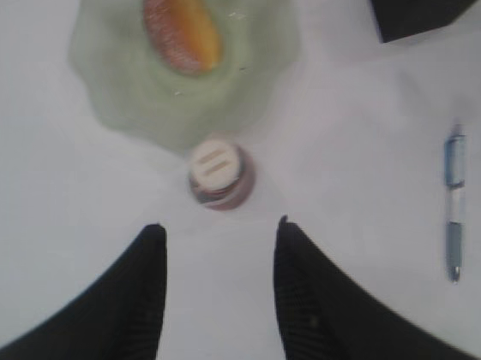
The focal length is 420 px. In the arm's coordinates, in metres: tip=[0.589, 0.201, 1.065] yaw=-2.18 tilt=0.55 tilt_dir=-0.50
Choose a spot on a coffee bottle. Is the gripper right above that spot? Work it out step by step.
Coffee bottle: pixel (220, 175)
Spot straight below the gripper: (237, 229)
Gap right in the image ≈ -0.007 m
Gap up in the image ≈ 0.036 m
Image right, in the arm's axes = (cos(yaw), sin(yaw)) = (cos(-2.18), sin(-2.18)) = (-0.572, -0.820)
Image up, in the arm's axes = (-sin(yaw), cos(yaw)) = (0.820, -0.572)
Move = gap right × image right + gap up × image up = -0.007 × (-0.572, -0.820) + 0.036 × (0.820, -0.572) = (0.034, -0.015) m
Goal = tip + move = (0.589, 0.201) + (0.034, -0.015) = (0.623, 0.186) m
Distance to move = √(0.034² + (-0.015)²) = 0.037 m
Lined up (within 0.02 m)? 0.037 ≥ 0.02, so no
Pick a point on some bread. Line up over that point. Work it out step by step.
Bread: pixel (179, 19)
Spot straight below the gripper: (237, 229)
Gap right in the image ≈ -0.051 m
Gap up in the image ≈ 0.192 m
Image right, in the arm's axes = (cos(yaw), sin(yaw)) = (cos(-2.18), sin(-2.18)) = (-0.572, -0.820)
Image up, in the arm's axes = (-sin(yaw), cos(yaw)) = (0.820, -0.572)
Move = gap right × image right + gap up × image up = -0.051 × (-0.572, -0.820) + 0.192 × (0.820, -0.572) = (0.187, -0.068) m
Goal = tip + move = (0.589, 0.201) + (0.187, -0.068) = (0.776, 0.133) m
Distance to move = √(0.187² + (-0.068)²) = 0.199 m
Lined up to begin with (within 0.02 m)? 0.199 ≥ 0.02, so no
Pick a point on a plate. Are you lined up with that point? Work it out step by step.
Plate: pixel (109, 63)
Spot straight below the gripper: (237, 229)
Gap right in the image ≈ -0.127 m
Gap up in the image ≈ 0.163 m
Image right, in the arm's axes = (cos(yaw), sin(yaw)) = (cos(-2.18), sin(-2.18)) = (-0.572, -0.820)
Image up, in the arm's axes = (-sin(yaw), cos(yaw)) = (0.820, -0.572)
Move = gap right × image right + gap up × image up = -0.127 × (-0.572, -0.820) + 0.163 × (0.820, -0.572) = (0.206, 0.011) m
Goal = tip + move = (0.589, 0.201) + (0.206, 0.011) = (0.795, 0.212) m
Distance to move = √(0.206² + 0.011²) = 0.206 m
Lined up (within 0.02 m)? 0.206 ≥ 0.02, so no
